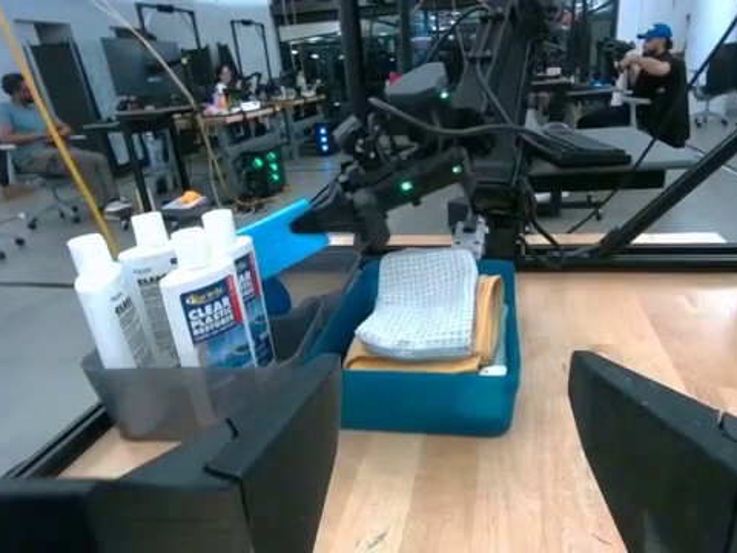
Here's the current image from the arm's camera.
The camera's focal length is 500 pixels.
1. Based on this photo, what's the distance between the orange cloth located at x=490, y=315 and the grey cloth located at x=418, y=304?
Roughly 0.08 m.
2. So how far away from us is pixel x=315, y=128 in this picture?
Roughly 5.13 m.
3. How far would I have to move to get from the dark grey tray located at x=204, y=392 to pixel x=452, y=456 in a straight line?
Roughly 0.21 m.
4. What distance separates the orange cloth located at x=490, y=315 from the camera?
Roughly 0.51 m.
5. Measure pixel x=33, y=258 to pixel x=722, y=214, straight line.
Roughly 4.88 m.
